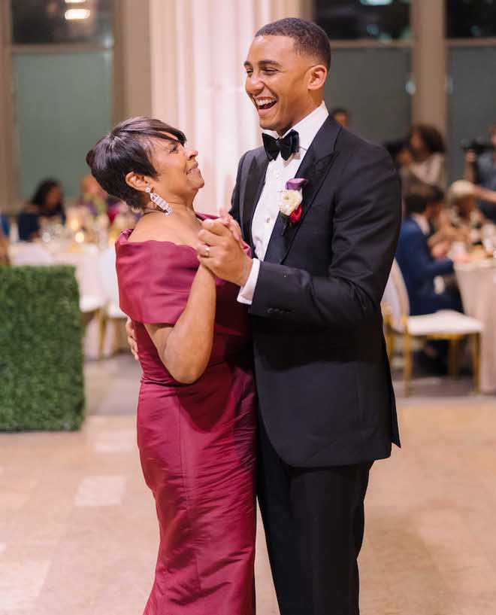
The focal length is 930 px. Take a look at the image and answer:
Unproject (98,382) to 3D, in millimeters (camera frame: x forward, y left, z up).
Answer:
(6527, 1048, -525)

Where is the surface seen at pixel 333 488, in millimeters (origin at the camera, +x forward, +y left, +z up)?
(2162, -197, -418)

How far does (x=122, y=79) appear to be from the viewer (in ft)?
38.5

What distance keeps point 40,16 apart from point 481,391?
813 cm

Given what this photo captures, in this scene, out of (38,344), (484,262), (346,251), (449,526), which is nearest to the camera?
(346,251)

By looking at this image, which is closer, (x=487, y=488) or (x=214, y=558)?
(x=214, y=558)

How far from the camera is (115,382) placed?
6539 millimetres

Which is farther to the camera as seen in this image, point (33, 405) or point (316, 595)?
point (33, 405)

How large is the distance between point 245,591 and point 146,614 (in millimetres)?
306

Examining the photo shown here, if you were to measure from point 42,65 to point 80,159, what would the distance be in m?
1.25

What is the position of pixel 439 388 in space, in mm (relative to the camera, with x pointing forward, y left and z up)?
(6168, -1263, -536)

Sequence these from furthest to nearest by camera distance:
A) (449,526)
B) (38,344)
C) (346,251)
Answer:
(38,344)
(449,526)
(346,251)

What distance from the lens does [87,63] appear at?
11.8 m

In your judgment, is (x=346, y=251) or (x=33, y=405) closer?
(x=346, y=251)

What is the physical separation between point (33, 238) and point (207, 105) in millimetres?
5051

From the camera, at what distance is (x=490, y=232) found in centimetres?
706

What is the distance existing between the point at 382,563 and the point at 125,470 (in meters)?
1.58

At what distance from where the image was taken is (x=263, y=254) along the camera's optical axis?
86.0 inches

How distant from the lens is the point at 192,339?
201 cm

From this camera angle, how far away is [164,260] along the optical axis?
2.09 meters

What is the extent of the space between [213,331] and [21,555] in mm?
1859

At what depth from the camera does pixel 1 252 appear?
609 cm

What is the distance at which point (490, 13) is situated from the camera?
11.7 m
